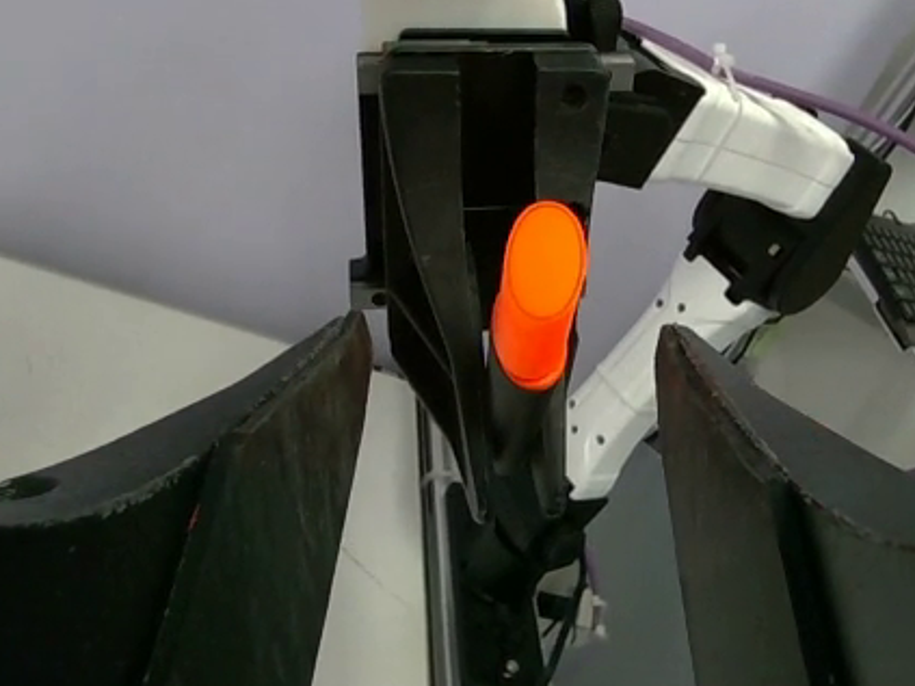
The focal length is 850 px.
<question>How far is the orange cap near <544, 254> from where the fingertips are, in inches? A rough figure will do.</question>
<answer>1 inch.</answer>
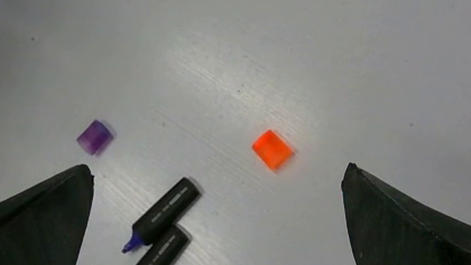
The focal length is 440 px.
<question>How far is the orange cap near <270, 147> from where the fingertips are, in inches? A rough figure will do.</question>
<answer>11 inches.</answer>
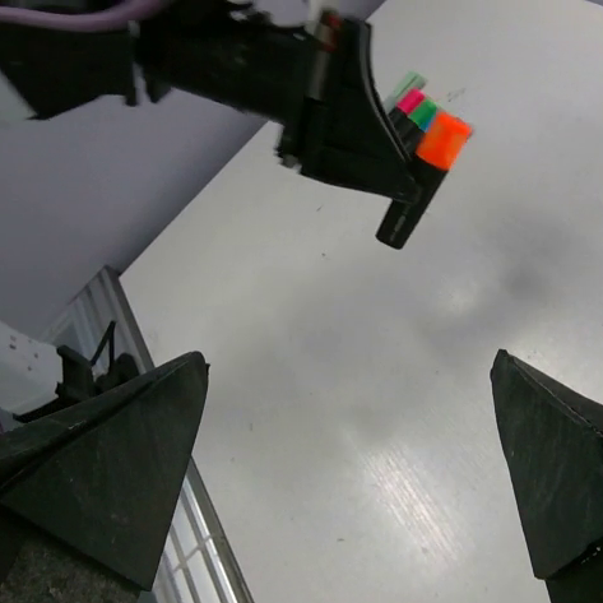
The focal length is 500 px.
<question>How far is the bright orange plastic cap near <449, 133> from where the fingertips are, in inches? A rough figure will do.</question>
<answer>10 inches.</answer>
